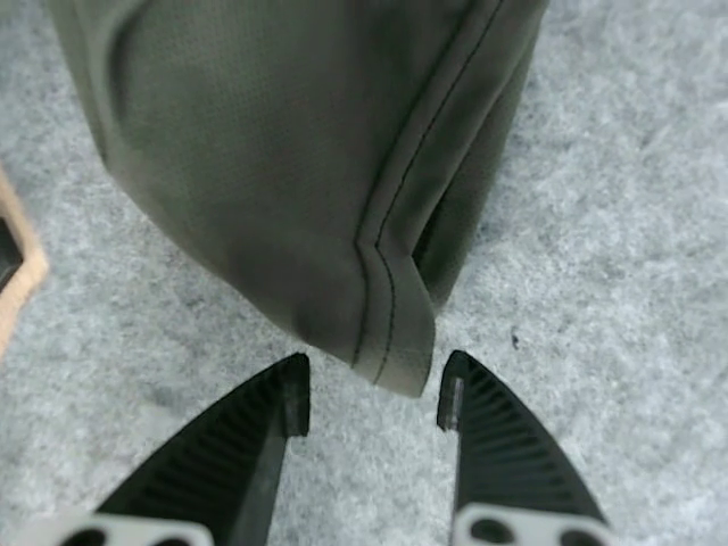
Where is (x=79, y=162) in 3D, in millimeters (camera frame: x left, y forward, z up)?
(74, 138, 28)

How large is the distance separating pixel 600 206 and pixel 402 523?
0.376 ft

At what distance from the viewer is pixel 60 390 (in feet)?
0.49

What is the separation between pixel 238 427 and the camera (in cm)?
9.9

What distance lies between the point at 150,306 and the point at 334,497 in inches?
3.18

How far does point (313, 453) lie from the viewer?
15.8 centimetres

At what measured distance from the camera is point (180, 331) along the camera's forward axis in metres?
0.15

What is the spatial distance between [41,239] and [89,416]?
0.173ft

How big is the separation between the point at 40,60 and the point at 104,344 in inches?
3.02

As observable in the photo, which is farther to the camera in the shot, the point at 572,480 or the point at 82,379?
the point at 82,379

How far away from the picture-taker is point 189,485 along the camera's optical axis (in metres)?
0.08

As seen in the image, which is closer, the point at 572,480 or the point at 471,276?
the point at 572,480

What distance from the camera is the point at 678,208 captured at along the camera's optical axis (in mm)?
152

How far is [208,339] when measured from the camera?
15.0 cm

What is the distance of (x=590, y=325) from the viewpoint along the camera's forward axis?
0.16 m

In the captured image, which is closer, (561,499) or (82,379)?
(561,499)

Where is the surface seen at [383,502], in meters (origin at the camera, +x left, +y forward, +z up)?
(-0.008, 0.162, -0.074)

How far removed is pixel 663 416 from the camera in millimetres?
163

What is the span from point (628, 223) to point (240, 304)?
11.5 cm

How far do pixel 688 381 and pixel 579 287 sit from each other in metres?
0.05

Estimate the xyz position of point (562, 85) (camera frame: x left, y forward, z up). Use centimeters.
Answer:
(-5.7, 14.3, 5.0)
